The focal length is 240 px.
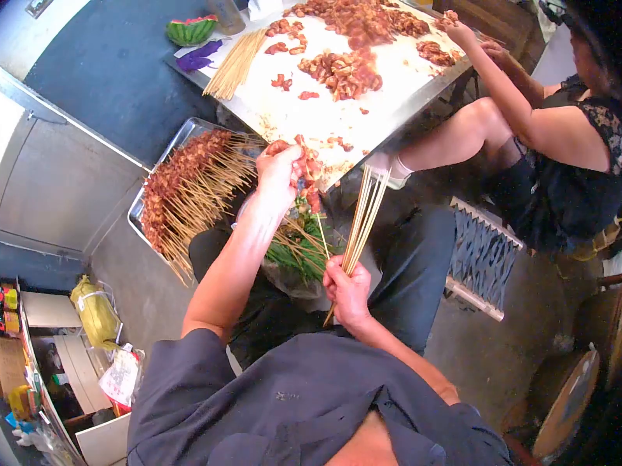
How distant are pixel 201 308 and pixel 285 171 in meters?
0.239

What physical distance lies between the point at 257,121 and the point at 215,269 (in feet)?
1.019

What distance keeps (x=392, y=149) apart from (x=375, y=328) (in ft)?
1.748

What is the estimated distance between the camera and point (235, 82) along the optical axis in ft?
1.579

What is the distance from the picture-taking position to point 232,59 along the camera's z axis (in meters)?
0.500

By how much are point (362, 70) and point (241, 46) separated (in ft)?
1.235

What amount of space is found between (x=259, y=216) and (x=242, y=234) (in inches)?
1.44

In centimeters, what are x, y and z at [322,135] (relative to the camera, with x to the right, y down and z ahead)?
(2.4, -18.2, 41.9)

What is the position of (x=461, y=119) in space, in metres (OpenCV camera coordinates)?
(0.357, -0.262, 0.428)

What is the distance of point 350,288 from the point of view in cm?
37.3

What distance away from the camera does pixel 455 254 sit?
0.557 m

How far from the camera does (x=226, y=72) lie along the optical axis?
49.1cm

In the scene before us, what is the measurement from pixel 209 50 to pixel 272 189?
1.977 feet

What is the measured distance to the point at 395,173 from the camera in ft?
2.343

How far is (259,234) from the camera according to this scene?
1.151 feet

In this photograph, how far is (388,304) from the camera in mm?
429

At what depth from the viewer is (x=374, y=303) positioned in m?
0.447

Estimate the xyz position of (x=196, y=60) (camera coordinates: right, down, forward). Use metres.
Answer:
(-0.332, -0.540, 0.529)
